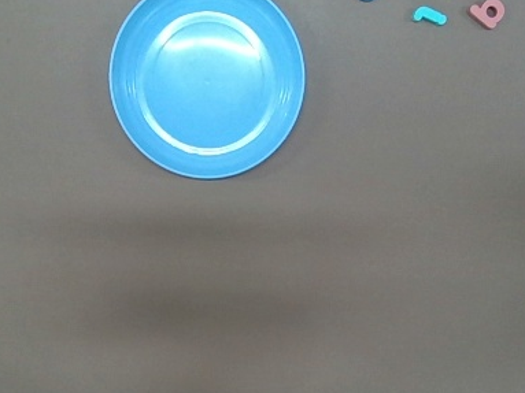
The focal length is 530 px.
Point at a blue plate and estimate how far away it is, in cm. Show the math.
Location: (207, 58)
Edge pixels: (136, 6), (277, 147)
Apparent span = √((277 - 136)² + (147 - 6)²) = 199 px
Real span ≈ 19.9 cm
Distance from the camera = focal length × real span / apparent span = 530 × 19.9 / 199 = 53.0 cm
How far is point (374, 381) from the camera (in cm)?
65.4
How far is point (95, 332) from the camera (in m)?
0.639
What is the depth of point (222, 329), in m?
0.637
